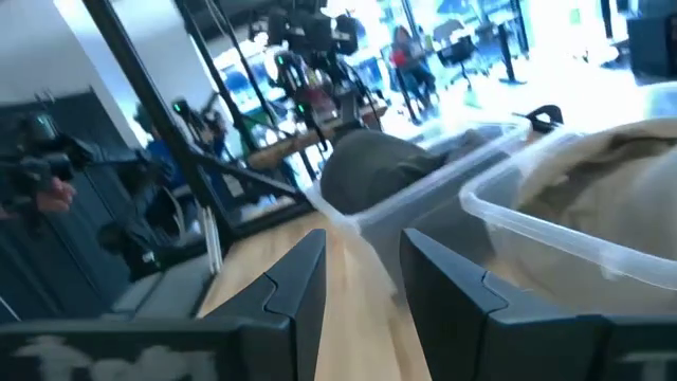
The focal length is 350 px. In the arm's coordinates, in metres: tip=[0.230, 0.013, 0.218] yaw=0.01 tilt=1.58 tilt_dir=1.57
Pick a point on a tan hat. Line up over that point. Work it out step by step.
Tan hat: pixel (603, 180)
Spot straight below the gripper: below the picture
Offset right in the picture ≈ 0.173 m
Offset up in the picture ≈ 0.163 m
Picture right, in the arm's axes = (cos(yaw), sin(yaw)) = (cos(0.01), sin(0.01)) = (1.000, 0.010)
Picture up, in the arm's axes = (-sin(yaw), cos(yaw)) = (-0.010, 1.000)
Move = offset right × picture right + offset up × picture up = 0.173 × (1.000, 0.010) + 0.163 × (-0.010, 1.000) = (0.171, 0.165) m
Goal = tip + move = (0.230, 0.013) + (0.171, 0.165) = (0.401, 0.178) m
Length of the move = √(0.171² + 0.165²) = 0.238 m
Lined up before the move (within 0.02 m)? 0.238 ≥ 0.02, so no
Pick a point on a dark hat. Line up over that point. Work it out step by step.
Dark hat: pixel (381, 170)
Spot straight below the gripper: below the picture
Offset right in the picture ≈ 0.012 m
Offset up in the picture ≈ 0.331 m
Picture right, in the arm's axes = (cos(yaw), sin(yaw)) = (cos(0.01), sin(0.01)) = (1.000, 0.010)
Picture up, in the arm's axes = (-sin(yaw), cos(yaw)) = (-0.010, 1.000)
Move = offset right × picture right + offset up × picture up = 0.012 × (1.000, 0.010) + 0.331 × (-0.010, 1.000) = (0.009, 0.331) m
Goal = tip + move = (0.230, 0.013) + (0.009, 0.331) = (0.239, 0.344) m
Length of the move = √(0.009² + 0.331²) = 0.331 m
Lined up before the move (within 0.02 m)? 0.331 ≥ 0.02, so no
